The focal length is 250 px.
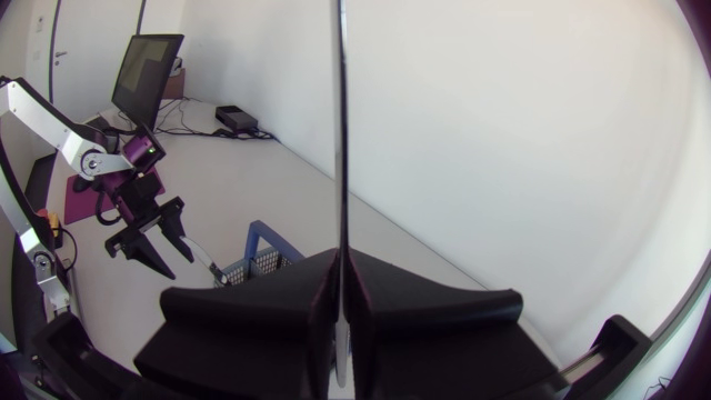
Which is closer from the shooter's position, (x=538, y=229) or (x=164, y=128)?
(x=538, y=229)

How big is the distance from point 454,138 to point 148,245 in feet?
2.367

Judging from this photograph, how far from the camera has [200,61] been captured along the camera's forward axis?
147.2cm

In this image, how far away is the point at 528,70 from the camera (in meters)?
0.466

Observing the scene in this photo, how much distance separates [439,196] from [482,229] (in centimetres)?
16.7

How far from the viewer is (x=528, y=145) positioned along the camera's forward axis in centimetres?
52.2

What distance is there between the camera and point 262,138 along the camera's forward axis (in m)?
1.060

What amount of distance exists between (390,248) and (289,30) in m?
0.935

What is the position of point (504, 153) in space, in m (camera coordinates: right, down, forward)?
(0.421, -0.088, 0.569)

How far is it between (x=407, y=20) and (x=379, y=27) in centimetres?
9.7

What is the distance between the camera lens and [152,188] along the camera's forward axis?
266 millimetres

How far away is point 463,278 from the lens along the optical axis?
2.206 ft

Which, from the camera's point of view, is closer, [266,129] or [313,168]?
[313,168]

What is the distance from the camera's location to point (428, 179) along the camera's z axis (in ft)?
2.384

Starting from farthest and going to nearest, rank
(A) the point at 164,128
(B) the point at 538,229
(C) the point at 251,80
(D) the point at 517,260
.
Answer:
1. (C) the point at 251,80
2. (A) the point at 164,128
3. (D) the point at 517,260
4. (B) the point at 538,229

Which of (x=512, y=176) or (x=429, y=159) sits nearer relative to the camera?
(x=512, y=176)

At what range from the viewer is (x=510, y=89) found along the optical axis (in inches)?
20.19

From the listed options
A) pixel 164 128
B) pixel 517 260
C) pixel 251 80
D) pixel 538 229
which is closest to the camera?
pixel 538 229

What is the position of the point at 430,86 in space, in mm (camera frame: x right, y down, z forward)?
(241, -287, 648)

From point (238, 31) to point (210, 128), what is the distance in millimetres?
607

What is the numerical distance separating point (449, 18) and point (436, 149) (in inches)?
15.42

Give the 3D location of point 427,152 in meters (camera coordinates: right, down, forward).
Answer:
(0.239, -0.101, 0.708)

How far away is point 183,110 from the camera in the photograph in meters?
1.101
